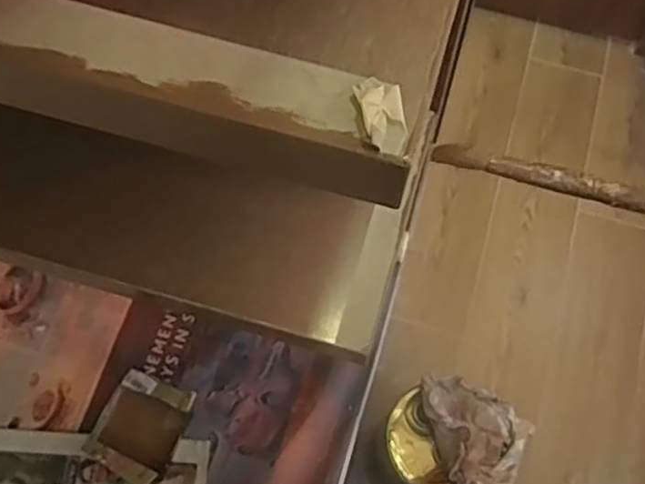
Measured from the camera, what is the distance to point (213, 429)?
68.5cm

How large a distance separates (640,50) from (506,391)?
935 millimetres

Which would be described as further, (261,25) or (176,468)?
(176,468)

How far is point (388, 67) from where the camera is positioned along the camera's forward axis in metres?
0.219

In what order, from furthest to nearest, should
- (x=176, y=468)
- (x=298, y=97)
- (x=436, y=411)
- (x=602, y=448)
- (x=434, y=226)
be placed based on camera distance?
1. (x=434, y=226)
2. (x=602, y=448)
3. (x=436, y=411)
4. (x=176, y=468)
5. (x=298, y=97)

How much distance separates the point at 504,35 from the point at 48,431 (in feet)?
4.847

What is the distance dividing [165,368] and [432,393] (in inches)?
16.15

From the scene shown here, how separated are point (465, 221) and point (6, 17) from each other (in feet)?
4.814

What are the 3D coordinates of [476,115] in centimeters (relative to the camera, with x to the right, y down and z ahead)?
(38.9, -31.8, 170.2)

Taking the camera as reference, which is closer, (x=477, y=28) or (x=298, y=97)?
(x=298, y=97)

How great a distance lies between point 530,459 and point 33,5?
4.635ft

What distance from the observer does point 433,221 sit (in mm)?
1626

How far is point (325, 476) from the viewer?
0.667 m

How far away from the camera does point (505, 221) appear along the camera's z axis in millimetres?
1623

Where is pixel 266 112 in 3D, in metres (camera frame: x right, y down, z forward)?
(-0.017, -0.040, 0.214)

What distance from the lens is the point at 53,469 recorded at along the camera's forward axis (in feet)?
2.204

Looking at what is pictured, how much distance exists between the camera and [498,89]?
1722 mm

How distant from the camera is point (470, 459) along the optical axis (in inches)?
35.58

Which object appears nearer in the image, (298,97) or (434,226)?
(298,97)

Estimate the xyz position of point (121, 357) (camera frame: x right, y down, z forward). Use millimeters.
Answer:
(-200, 117, 710)

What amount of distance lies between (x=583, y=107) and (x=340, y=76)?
5.471 feet

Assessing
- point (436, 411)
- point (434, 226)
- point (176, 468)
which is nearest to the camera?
point (176, 468)

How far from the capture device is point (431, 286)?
5.014ft
